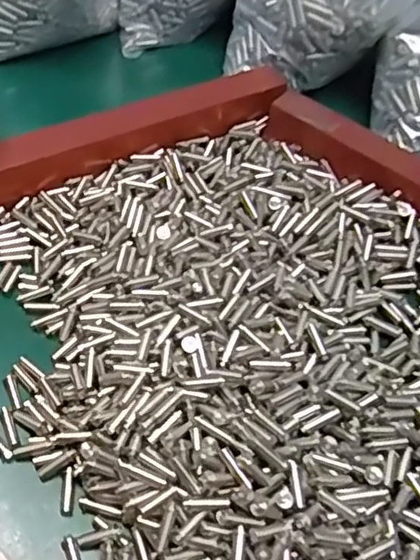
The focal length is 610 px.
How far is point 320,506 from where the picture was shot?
29.9 cm

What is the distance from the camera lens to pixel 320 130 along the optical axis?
44.0cm

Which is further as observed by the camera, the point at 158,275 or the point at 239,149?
the point at 239,149

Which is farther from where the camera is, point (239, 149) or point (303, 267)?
point (239, 149)

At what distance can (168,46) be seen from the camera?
1.762 ft

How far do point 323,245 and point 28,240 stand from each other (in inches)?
7.38

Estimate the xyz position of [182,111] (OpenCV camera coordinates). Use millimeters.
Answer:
(-21, -120, 427)

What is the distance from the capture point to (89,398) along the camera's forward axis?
311mm

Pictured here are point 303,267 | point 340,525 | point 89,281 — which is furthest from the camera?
point 303,267

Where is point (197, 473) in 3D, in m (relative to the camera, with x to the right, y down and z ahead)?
(-0.007, 0.089, 0.289)

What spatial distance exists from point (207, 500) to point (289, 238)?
18.0 centimetres

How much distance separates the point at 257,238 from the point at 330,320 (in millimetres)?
67

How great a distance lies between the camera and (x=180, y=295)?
349 millimetres

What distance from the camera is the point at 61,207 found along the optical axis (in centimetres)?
39.6

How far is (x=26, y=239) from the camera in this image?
376 mm

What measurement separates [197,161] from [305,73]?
124mm

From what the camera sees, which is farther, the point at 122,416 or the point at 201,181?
the point at 201,181

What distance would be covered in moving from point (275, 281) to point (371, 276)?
0.066 meters

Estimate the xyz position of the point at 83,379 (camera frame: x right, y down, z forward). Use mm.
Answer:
(-67, 51, 316)

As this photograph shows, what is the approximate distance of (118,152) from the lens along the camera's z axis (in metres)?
0.417

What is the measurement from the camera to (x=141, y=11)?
513 millimetres

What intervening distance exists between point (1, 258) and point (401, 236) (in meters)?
0.257

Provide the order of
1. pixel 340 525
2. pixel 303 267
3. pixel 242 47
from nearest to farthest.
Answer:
pixel 340 525 < pixel 303 267 < pixel 242 47
